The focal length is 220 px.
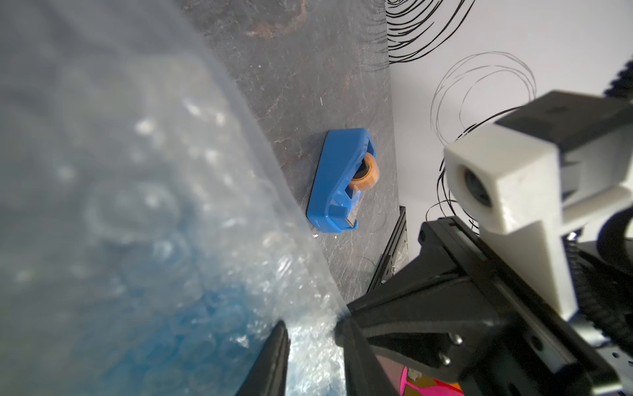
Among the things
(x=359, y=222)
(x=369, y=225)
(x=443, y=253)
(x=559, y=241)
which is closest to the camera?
(x=559, y=241)

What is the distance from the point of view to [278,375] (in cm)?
7.7

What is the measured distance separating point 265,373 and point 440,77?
627 mm

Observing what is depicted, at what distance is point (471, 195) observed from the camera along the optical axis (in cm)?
9.2

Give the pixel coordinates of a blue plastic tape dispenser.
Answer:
[338, 178]

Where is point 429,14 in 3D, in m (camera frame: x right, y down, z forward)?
(0.250, -0.380, 0.481)

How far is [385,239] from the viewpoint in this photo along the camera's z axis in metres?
0.516

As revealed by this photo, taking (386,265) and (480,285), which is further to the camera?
(386,265)

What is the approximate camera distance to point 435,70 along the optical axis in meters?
0.511

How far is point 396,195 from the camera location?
596 mm

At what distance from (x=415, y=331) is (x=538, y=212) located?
0.075m

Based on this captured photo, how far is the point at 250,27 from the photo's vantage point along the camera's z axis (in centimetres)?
17.4

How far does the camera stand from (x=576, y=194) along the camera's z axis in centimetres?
7.5

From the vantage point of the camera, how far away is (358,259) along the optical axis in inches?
14.83

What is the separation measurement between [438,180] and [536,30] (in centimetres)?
31.9

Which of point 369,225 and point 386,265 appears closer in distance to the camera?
point 369,225

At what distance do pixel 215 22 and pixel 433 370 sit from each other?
0.812 ft

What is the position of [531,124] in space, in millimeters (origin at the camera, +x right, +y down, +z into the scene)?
(76, -25, 77)
